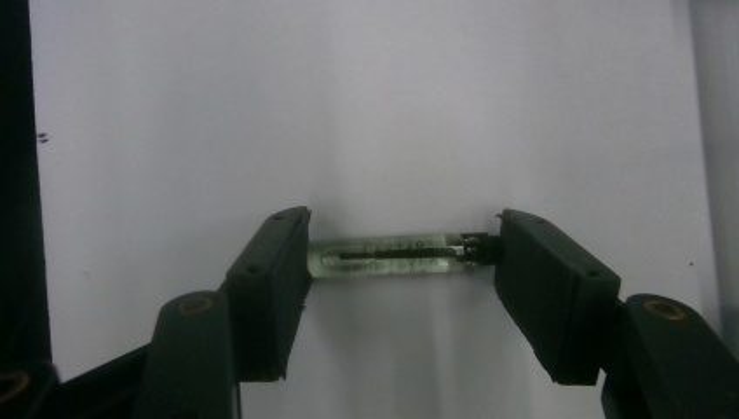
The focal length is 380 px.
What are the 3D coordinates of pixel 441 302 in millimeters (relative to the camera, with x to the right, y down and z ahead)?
(21, 27, 108)

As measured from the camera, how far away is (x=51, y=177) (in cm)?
11.0

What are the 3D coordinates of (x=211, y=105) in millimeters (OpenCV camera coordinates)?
(-45, -30, 109)

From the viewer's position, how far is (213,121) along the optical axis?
10.9cm

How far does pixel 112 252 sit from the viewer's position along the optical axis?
0.110 m

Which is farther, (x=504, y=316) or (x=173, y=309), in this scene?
(x=504, y=316)

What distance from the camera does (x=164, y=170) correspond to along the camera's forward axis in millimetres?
109

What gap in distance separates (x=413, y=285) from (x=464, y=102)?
5.4cm

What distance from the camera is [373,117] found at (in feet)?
0.357

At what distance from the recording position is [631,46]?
0.109 metres

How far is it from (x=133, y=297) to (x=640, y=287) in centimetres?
14.7

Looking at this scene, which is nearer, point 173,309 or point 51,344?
point 173,309

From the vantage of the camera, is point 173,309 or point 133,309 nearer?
point 173,309

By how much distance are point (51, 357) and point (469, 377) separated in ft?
0.400

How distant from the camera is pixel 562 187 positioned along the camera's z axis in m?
0.108

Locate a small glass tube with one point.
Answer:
(389, 257)

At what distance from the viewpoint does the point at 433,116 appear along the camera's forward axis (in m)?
0.109

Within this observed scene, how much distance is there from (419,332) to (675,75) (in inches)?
4.12
